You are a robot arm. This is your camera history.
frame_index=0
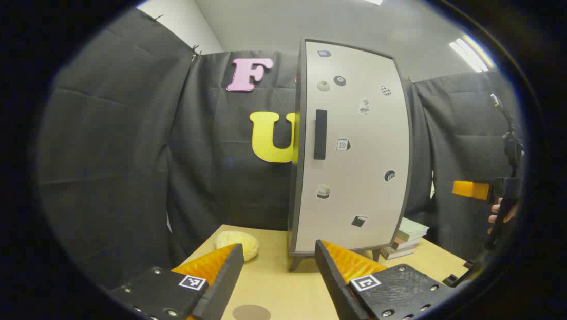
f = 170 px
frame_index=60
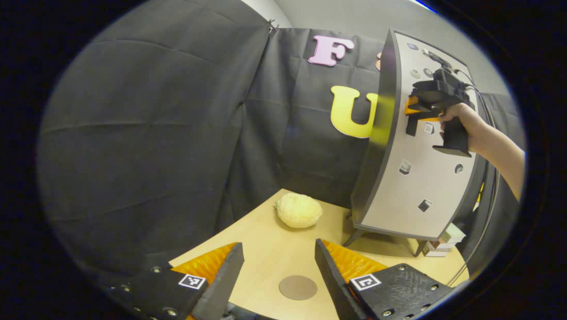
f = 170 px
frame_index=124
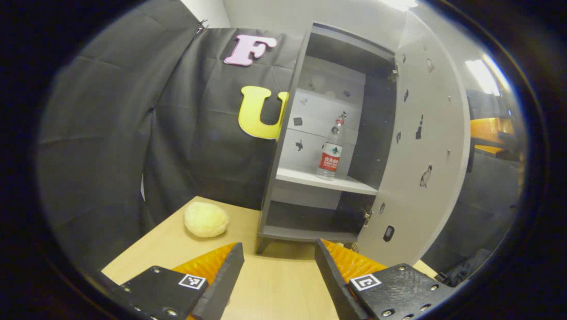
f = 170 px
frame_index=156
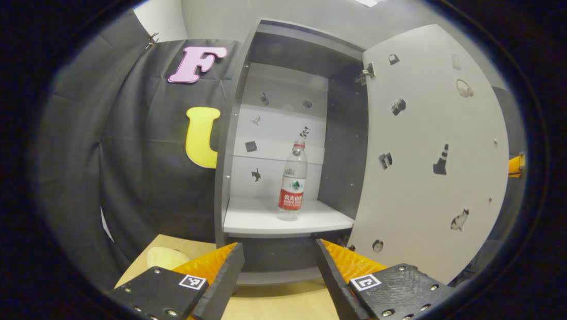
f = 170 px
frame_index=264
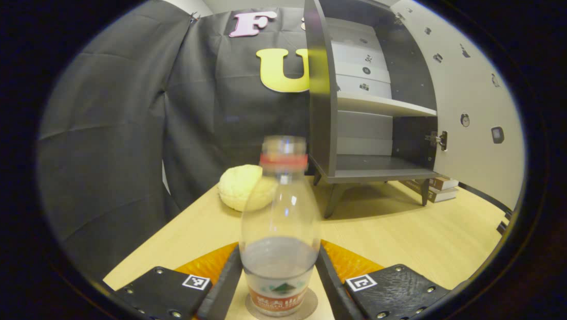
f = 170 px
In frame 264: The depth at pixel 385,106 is 341 millimetres.
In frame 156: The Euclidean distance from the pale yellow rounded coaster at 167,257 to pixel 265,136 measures 589 millimetres.
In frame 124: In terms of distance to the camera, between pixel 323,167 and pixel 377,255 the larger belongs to pixel 323,167.
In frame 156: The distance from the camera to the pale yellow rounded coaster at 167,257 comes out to 327 millimetres.
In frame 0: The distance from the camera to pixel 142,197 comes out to 560 millimetres.
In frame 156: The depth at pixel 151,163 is 548 millimetres.
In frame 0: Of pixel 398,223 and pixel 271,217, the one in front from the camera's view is pixel 398,223.
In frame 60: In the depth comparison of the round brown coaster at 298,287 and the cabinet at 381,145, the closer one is the round brown coaster.
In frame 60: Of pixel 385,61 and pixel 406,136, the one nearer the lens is pixel 406,136.
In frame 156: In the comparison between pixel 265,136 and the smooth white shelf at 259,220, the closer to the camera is the smooth white shelf at 259,220.
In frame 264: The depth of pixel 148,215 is 509 millimetres.
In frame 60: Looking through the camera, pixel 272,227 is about 548 millimetres away.
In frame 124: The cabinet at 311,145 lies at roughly 694 millimetres from the camera.
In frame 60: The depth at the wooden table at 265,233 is 504 millimetres.
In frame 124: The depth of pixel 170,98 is 692 millimetres.
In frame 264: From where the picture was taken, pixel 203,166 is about 705 millimetres away.
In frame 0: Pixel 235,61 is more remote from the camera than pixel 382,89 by 462 millimetres.
